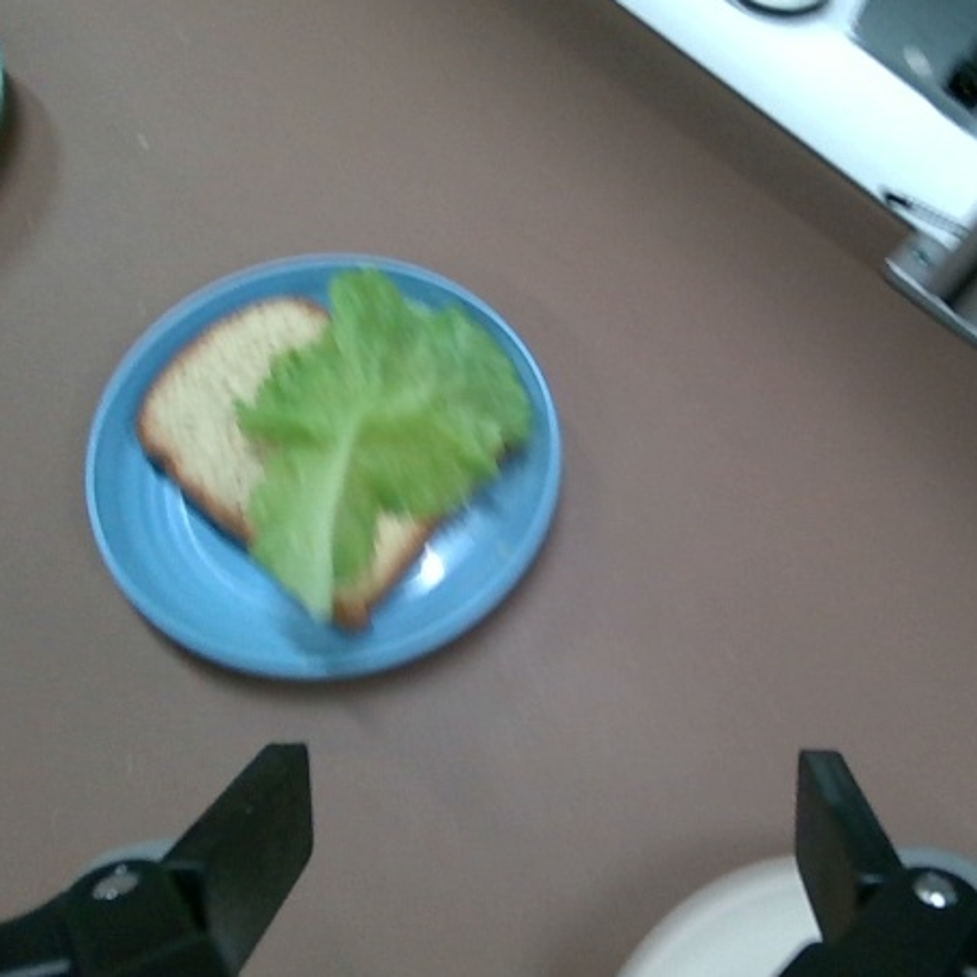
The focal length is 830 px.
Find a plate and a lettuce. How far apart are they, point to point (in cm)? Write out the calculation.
Plate: at (183, 574), depth ≈ 33.7 cm
Lettuce: at (398, 413), depth ≈ 34.7 cm
Difference in the image plane ≈ 10.8 cm
Depth difference = 34.7 - 33.7 = 1.0 cm
Straight-line distance = √(difference in the image plane² + depth difference²) = √(10.8² + 1.0²) = 10.8 cm
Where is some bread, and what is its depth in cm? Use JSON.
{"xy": [192, 439], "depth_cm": 35.1}
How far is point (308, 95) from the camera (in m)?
0.472
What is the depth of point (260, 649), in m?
0.325
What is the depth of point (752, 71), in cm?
54.1
